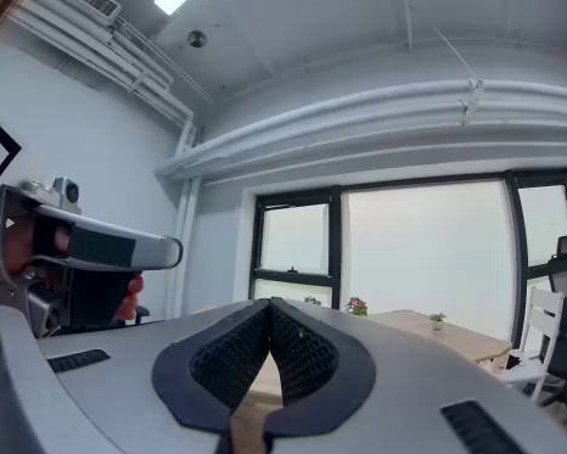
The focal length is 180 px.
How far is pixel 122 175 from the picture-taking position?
5.079ft

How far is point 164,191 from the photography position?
2.049 meters

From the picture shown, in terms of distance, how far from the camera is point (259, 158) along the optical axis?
1754 mm

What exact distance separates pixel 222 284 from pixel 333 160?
163.1 centimetres

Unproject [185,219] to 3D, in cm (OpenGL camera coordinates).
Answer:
(-112.8, 7.0, -194.4)

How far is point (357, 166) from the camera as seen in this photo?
142.3cm

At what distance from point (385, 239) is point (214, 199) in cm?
188.0

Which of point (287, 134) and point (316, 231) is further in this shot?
point (316, 231)

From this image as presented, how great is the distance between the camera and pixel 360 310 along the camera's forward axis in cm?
89.4

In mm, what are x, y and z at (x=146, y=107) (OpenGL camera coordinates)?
(-1727, 1491, -1674)

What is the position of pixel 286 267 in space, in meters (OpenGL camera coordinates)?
(0.034, -0.422, -1.916)

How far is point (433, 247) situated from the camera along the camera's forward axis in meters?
1.352

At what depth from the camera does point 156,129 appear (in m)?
1.861

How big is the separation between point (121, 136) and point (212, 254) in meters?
1.745

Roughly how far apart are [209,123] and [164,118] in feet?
2.126

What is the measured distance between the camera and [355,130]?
1.187m

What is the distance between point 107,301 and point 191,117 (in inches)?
99.01

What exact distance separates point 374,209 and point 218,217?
5.372ft

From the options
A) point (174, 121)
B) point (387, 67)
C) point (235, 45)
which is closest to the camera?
point (387, 67)

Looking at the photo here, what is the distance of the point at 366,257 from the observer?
63.11 inches

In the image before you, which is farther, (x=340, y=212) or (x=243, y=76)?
(x=243, y=76)

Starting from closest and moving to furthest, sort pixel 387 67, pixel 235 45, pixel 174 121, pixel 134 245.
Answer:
1. pixel 134 245
2. pixel 387 67
3. pixel 235 45
4. pixel 174 121

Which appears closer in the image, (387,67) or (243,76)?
(387,67)
